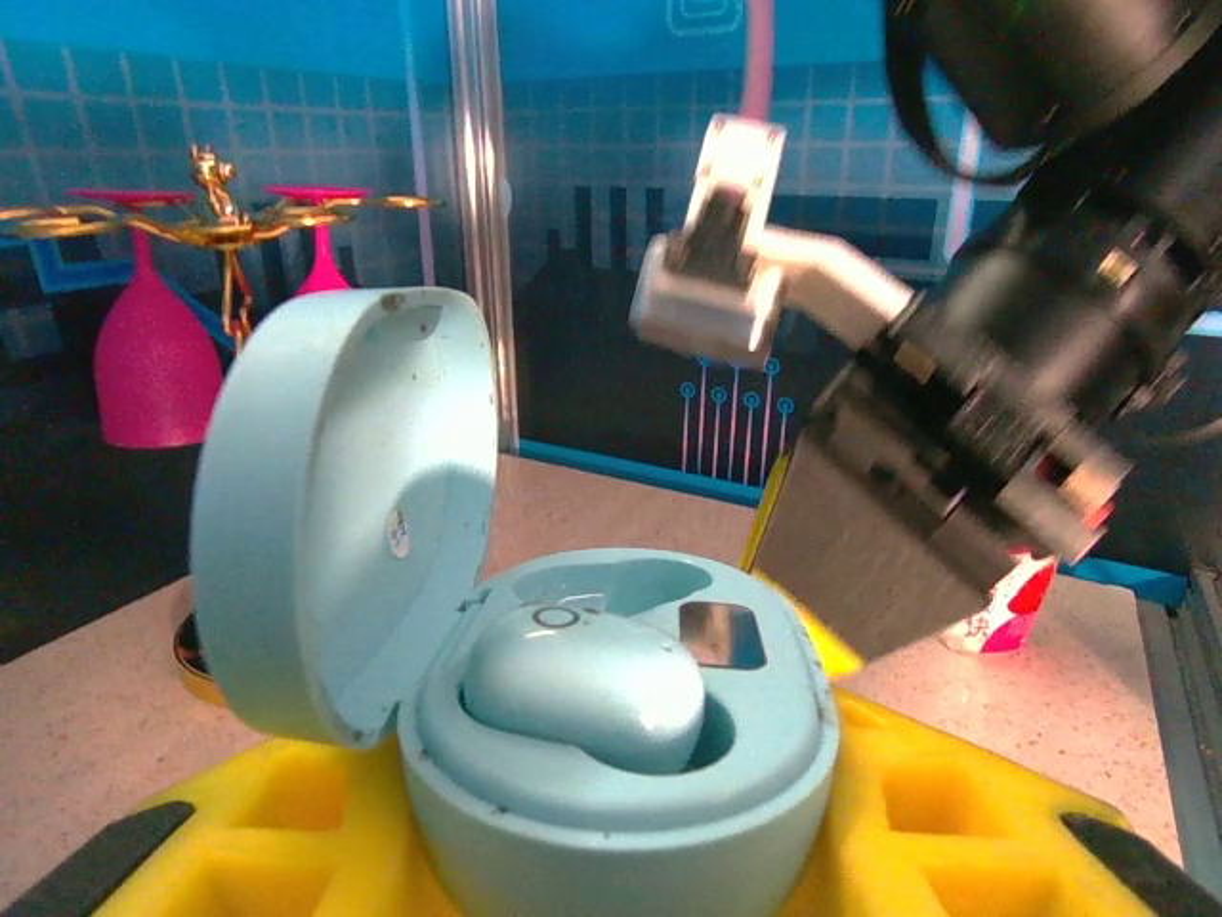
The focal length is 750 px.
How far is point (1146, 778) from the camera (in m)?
0.41
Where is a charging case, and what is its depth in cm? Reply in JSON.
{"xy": [346, 482], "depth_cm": 7.2}
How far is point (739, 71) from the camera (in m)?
0.68
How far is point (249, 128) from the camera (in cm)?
61.5
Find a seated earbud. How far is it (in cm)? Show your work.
Pixel: (600, 682)
Edges: (474, 645), (702, 718)
Apparent span = sqrt((702 - 474)^2 + (718 - 645)^2) = 239 px
Real span: about 2.0 cm
Distance from the camera = focal length * real span / apparent span = 750 * 2.0 / 239 = 6.3 cm
